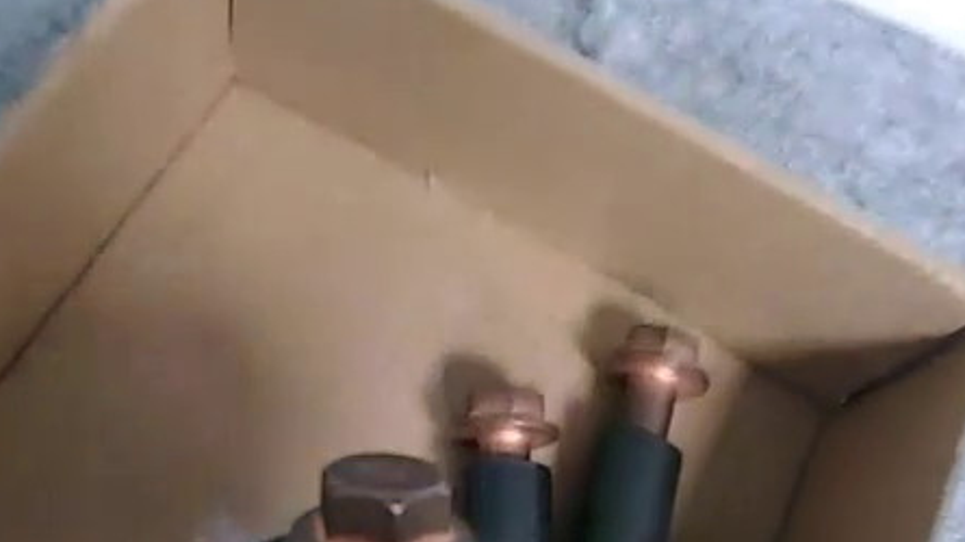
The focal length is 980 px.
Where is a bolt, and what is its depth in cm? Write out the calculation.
Pixel: (508, 426)
Opposite edges: (466, 414), (556, 426)
Apparent span = √((556 − 466)² + (426 − 414)²) = 91 px
Actual span ≈ 1.9 cm
Depth = focal length × actual span / apparent span = 980 × 1.9 / 91 = 20.5 cm
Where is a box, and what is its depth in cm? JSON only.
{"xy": [302, 191], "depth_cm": 22.5}
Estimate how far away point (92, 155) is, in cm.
18.7
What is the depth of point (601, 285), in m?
0.23
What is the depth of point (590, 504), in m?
0.20
